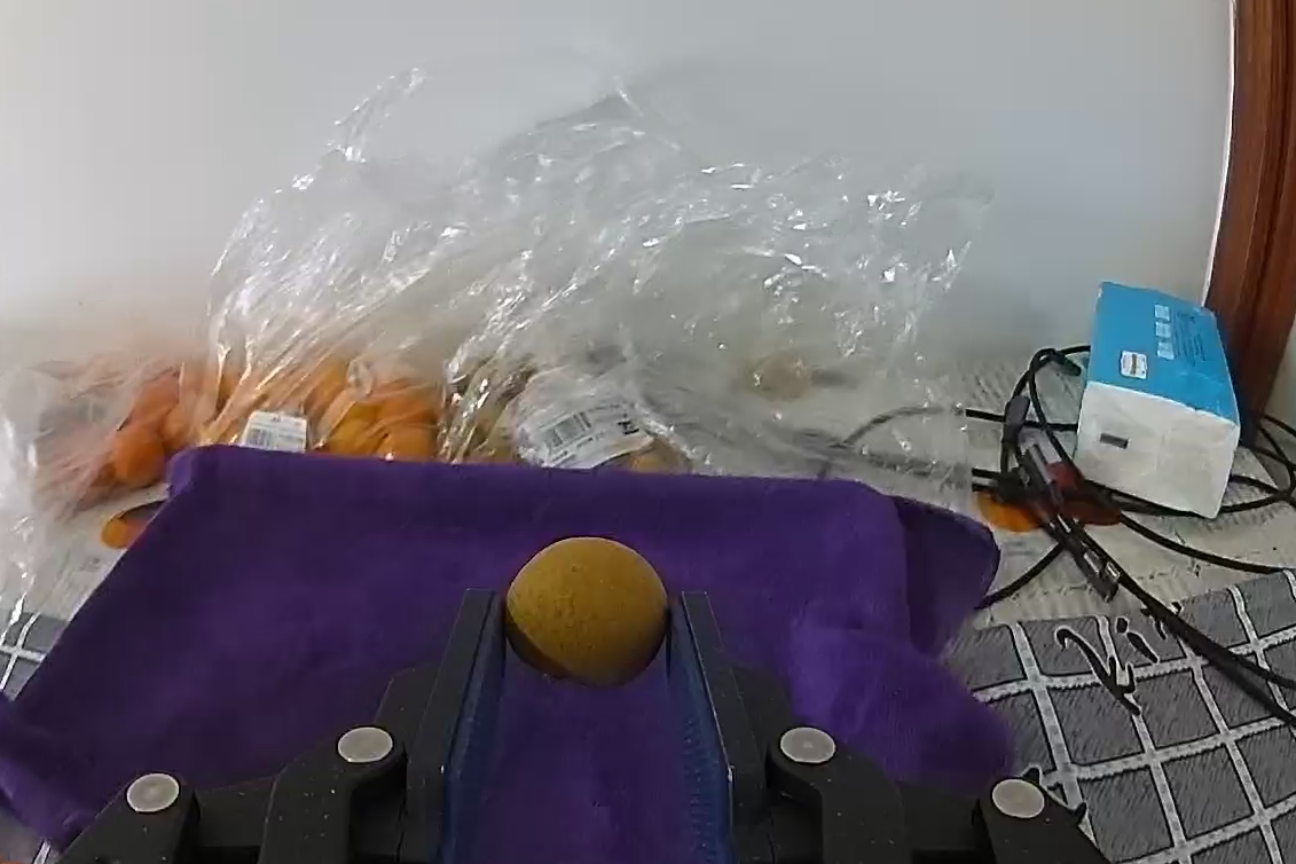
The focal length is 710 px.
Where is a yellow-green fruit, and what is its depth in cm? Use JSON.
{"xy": [587, 611], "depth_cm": 11.6}
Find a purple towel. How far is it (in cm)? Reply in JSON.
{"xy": [262, 611], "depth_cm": 28.9}
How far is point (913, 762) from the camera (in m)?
0.165
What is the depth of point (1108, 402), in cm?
26.6
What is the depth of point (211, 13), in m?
0.343
